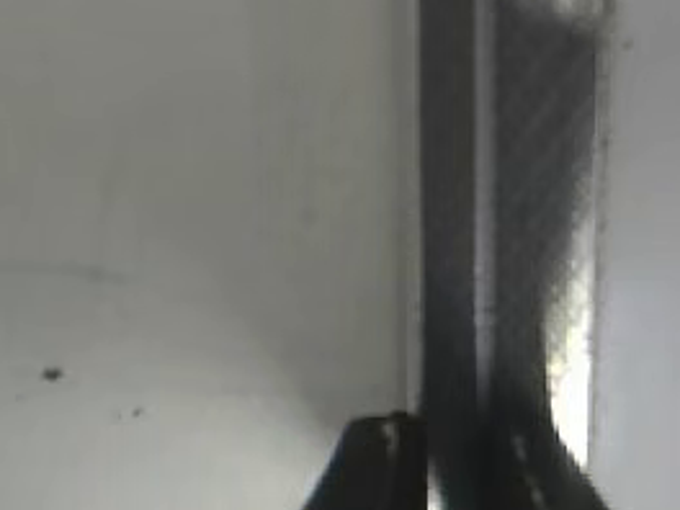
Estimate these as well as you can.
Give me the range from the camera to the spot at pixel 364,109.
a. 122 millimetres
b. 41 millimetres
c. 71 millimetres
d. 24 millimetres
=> a
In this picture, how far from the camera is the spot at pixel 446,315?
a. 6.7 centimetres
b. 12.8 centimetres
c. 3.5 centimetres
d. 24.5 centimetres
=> b
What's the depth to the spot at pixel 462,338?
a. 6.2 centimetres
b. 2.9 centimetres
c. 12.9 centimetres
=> c
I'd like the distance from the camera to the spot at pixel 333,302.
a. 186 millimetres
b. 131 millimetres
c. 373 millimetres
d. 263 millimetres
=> b
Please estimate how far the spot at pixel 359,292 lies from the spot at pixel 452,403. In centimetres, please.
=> 1.5 centimetres
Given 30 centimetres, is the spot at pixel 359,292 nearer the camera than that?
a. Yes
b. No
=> a
